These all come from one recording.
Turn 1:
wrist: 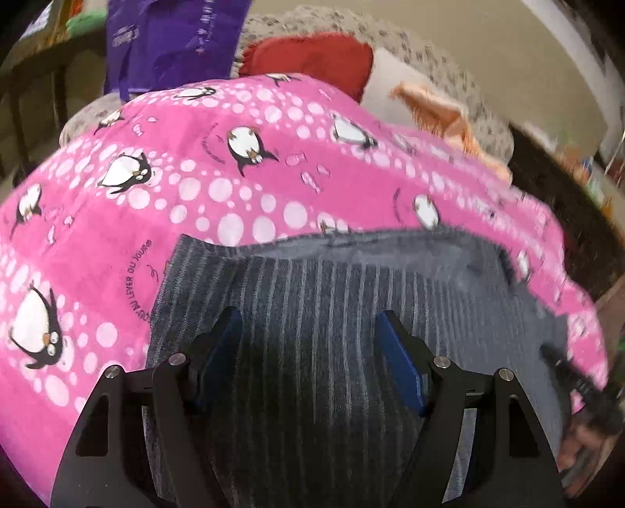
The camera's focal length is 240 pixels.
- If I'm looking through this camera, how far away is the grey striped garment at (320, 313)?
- 12.2 cm
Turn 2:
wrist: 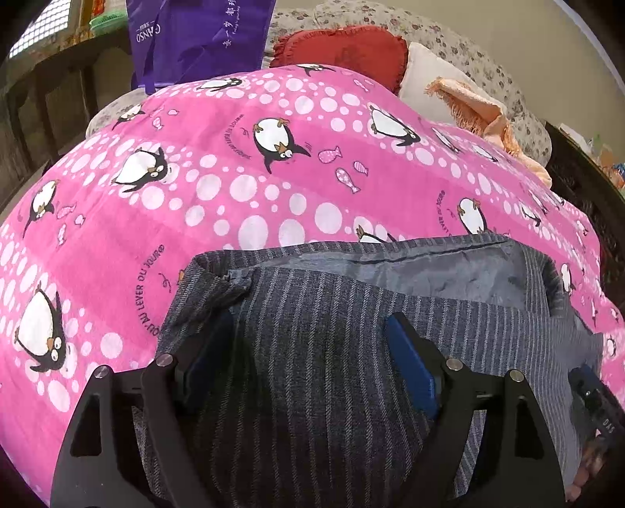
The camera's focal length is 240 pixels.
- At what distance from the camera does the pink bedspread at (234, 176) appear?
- 15.4 cm
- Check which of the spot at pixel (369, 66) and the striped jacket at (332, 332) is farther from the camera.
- the spot at pixel (369, 66)
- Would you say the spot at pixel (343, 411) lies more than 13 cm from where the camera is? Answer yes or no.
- no
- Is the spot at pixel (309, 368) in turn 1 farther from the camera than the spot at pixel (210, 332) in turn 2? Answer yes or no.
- yes
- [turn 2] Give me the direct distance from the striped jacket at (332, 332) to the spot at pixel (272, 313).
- 3.0 cm
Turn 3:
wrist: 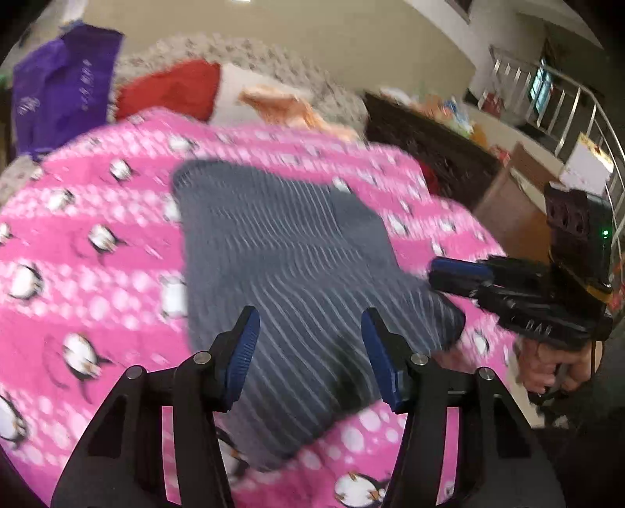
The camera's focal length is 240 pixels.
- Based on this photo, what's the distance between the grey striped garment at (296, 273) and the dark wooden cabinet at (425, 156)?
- 110.0 cm
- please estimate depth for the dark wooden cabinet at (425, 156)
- 99.8 cm
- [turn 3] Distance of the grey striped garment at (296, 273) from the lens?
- 19.8 cm
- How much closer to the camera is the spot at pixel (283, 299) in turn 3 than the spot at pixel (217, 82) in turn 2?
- 3.0 cm
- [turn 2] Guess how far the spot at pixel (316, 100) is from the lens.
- 19.4 cm
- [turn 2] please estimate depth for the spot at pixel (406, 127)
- 19.8 cm
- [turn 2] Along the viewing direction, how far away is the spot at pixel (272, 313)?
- 11.2 cm
